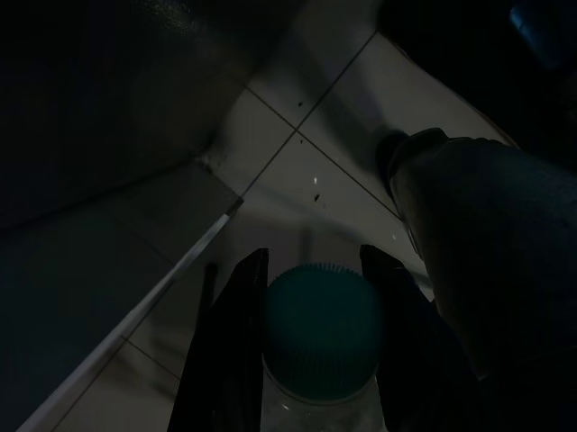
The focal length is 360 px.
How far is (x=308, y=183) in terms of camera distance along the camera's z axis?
638 mm

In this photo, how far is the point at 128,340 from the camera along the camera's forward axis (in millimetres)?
760

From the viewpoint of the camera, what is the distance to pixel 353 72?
0.58 metres

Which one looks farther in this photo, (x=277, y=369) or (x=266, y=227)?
(x=266, y=227)

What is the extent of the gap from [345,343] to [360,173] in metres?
0.57

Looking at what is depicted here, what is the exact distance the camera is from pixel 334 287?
85 millimetres

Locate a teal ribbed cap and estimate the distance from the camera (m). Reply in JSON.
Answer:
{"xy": [317, 310], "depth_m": 0.080}

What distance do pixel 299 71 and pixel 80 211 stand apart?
402 millimetres

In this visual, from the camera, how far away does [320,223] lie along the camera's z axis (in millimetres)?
654

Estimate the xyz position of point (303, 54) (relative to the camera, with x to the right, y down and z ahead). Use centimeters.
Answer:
(2.4, -26.3, 58.1)

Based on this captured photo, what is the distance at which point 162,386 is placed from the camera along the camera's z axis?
2.558 feet

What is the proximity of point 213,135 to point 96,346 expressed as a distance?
44.4 centimetres

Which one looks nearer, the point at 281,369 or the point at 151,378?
the point at 281,369

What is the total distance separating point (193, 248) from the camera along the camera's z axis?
0.44 metres

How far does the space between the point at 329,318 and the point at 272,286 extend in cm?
1.6

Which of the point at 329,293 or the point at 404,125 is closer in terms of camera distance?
the point at 329,293

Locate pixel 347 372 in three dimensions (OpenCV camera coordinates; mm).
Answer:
(12, 33, 76)

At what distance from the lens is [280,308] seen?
82 millimetres
